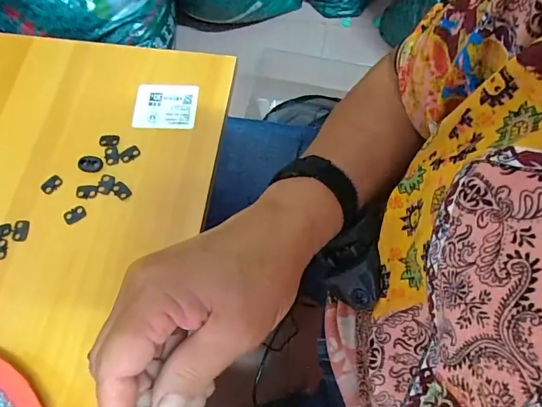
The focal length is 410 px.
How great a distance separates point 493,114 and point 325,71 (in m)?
0.750

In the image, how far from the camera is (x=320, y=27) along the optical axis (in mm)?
1081

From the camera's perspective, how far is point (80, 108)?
1.255 ft

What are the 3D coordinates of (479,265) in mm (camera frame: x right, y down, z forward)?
(95, 28, 184)

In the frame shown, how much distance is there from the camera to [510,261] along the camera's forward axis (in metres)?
0.175

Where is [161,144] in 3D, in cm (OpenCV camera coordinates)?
(-10.1, -5.5, 37.7)

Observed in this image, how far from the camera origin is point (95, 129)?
0.377 metres

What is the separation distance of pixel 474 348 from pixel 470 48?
15.1 centimetres

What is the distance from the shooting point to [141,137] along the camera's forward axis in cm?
37.9

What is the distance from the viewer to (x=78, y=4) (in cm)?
80.8

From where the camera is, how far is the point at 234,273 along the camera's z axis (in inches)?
7.43

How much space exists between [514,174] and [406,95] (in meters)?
0.129

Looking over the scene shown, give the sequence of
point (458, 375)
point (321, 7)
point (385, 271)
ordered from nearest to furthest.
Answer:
point (458, 375)
point (385, 271)
point (321, 7)

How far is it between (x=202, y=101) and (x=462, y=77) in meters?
0.237

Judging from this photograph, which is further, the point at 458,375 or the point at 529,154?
the point at 458,375

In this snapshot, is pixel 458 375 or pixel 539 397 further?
pixel 458 375

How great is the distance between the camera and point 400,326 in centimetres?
24.4

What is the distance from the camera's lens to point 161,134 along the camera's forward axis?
0.381 metres

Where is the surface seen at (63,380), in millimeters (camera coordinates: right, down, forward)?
(-153, 131, 300)

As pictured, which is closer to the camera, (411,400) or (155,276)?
(155,276)

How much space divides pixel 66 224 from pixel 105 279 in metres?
0.063

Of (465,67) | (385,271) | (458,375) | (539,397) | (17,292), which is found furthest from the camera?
(17,292)

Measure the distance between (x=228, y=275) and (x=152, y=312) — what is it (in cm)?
3.6
